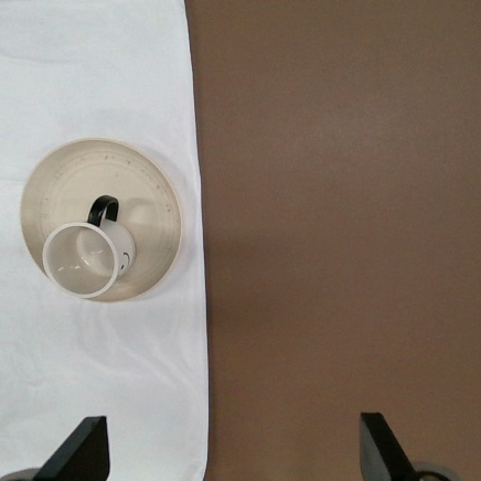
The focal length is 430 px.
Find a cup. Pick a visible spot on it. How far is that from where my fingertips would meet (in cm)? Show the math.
Where the fingertips would meet: at (234, 421), depth ~ 16.4 cm
Cup: at (87, 254), depth ~ 61.7 cm
Forward = object depth - fingertip depth = 61.7 - 16.4 = 45.3 cm
Right of the fingertips ~ -24.3 cm
Down from the fingertips ~ -7.7 cm
Straight-line distance = sqrt(forward**2 + right**2 + down**2) = sqrt(45.3**2 + (-24.3)**2 + (-7.7)**2) = 52.0 cm
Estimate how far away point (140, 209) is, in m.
0.602
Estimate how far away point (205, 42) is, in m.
0.564
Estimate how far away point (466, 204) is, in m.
0.592
